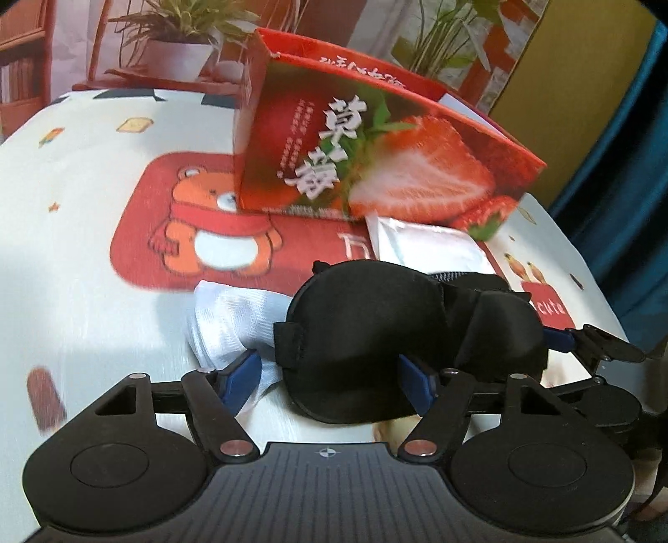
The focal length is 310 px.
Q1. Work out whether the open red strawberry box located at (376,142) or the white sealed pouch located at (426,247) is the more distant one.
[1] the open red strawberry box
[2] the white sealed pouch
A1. 2

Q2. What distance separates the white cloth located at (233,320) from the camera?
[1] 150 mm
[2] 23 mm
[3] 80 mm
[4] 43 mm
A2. 1

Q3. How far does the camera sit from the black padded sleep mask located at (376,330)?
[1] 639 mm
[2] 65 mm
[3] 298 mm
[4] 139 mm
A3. 4

